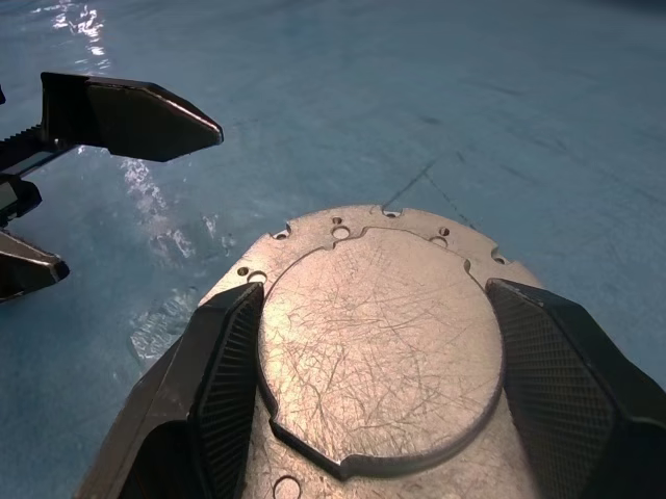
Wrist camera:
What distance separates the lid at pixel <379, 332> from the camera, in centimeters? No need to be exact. 10
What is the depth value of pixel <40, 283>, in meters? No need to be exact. 0.11
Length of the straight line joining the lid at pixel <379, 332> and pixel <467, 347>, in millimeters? 20
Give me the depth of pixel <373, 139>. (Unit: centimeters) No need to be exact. 24
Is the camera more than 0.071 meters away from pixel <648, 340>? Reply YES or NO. YES
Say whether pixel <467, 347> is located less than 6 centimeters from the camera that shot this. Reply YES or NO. NO
